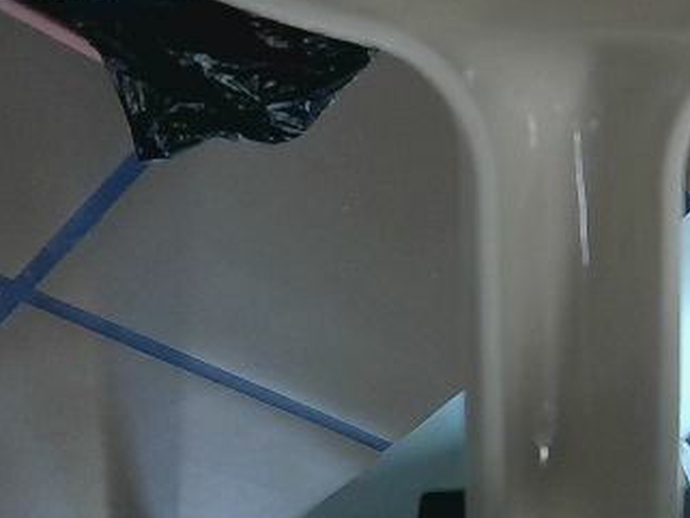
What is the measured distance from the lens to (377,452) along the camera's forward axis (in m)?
0.61

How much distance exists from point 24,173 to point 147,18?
0.16 metres

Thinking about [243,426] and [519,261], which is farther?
[243,426]

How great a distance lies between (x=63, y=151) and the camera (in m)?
0.44

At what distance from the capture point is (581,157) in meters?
0.14

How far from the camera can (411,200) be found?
18.94 inches

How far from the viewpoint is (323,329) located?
534 mm

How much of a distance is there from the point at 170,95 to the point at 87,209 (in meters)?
0.16

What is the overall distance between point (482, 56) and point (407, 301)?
0.39 m

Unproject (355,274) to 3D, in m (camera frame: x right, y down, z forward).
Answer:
(0.006, 0.008, 0.509)

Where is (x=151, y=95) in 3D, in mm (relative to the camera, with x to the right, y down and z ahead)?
(-58, -50, 323)

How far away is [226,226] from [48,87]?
0.10 m

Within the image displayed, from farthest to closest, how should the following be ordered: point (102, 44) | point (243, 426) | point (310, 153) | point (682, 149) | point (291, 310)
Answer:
point (243, 426) > point (291, 310) > point (310, 153) > point (102, 44) > point (682, 149)

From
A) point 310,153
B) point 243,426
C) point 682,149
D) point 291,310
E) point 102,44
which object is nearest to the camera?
point 682,149

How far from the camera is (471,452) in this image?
5.71 inches

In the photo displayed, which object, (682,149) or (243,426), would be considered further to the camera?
(243,426)

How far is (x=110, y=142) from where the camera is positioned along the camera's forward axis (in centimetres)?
44.4

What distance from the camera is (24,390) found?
0.54m

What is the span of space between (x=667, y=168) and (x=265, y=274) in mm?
375

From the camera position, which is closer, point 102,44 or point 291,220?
point 102,44

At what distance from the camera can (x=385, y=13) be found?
147 millimetres

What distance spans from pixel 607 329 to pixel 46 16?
0.22 metres

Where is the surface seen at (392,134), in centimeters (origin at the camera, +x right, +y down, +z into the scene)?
(2.1, -5.6, 45.3)
